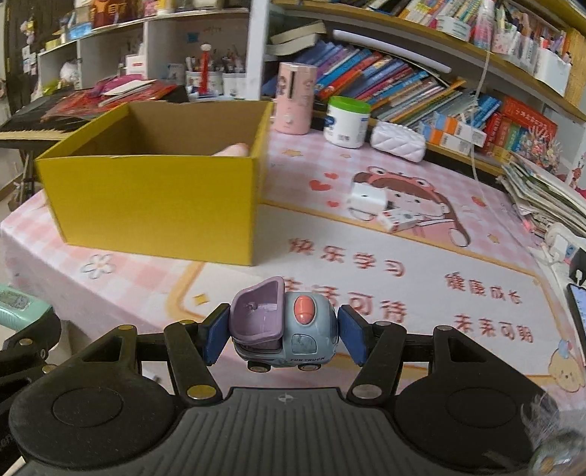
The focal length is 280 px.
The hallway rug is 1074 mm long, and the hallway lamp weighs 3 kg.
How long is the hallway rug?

The hallway rug is 1074 mm long.

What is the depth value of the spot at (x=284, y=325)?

124mm

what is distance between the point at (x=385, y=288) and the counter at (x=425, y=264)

80mm

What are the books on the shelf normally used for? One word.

Reading

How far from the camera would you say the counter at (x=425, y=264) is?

325mm

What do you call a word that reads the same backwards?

A palindrome

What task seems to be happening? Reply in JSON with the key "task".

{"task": "moving a held purple-tinted clear object over a table"}

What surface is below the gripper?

A table with a patterned cover

